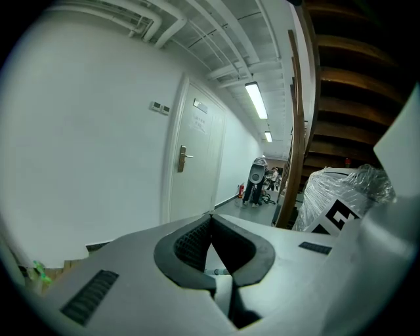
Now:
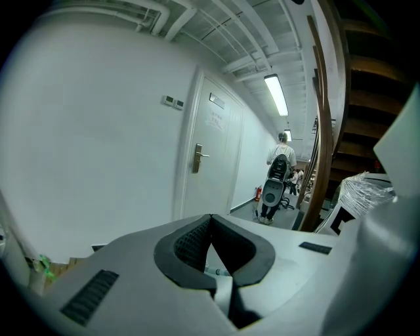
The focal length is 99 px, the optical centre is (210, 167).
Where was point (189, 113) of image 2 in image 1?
[174, 118]
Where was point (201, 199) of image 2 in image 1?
[187, 197]
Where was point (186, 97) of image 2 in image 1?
[172, 102]
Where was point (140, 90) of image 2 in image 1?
[130, 96]
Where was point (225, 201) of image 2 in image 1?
[209, 198]
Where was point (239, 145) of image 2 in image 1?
[221, 146]
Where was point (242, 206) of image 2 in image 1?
[226, 203]
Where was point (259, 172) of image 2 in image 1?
[241, 171]
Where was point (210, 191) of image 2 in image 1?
[195, 189]
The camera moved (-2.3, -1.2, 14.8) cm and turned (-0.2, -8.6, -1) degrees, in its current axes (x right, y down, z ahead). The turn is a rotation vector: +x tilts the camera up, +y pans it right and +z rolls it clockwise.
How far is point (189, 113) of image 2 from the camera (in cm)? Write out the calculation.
In image 1: (174, 118)
Lens distortion: too large to triangulate
Estimated depth: about 106.8 cm
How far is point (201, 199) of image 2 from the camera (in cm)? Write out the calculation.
In image 1: (187, 197)
Lens distortion: small
With the camera's turn undone = (187, 197) rotated by (0.2, 8.6, 1) degrees = (202, 196)
Parallax in y = 196 - 199 = -3 px, too small to triangulate
Estimated depth: about 146.7 cm
